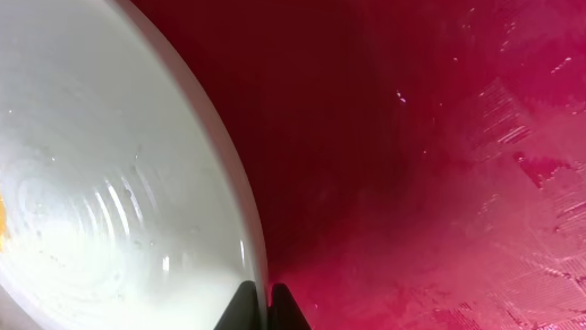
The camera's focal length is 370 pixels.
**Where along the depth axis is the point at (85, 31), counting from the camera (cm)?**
It's about 9.0 centimetres away.

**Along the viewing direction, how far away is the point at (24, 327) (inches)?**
The camera is 5.5 inches from the point at (24, 327).

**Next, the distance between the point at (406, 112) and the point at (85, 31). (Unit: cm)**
Close to 8.1 centimetres.

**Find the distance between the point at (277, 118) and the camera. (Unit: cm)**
I'd say 8.8 centimetres.

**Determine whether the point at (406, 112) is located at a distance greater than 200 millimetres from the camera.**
No.

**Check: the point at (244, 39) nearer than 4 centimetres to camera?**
No.

